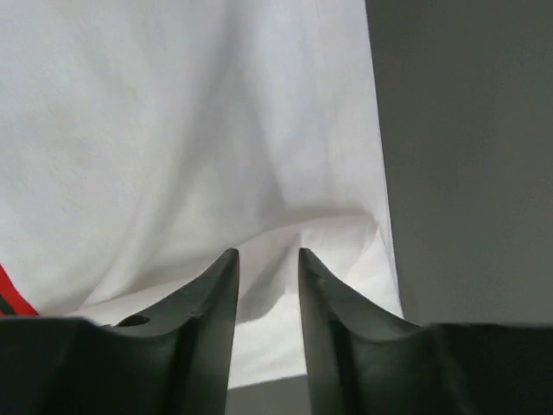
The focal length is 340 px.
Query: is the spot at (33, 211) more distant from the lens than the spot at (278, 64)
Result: yes
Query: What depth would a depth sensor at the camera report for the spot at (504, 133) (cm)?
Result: The depth is 16.0 centimeters.
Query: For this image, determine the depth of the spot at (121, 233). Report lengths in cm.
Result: I'd estimate 17.2 centimeters.
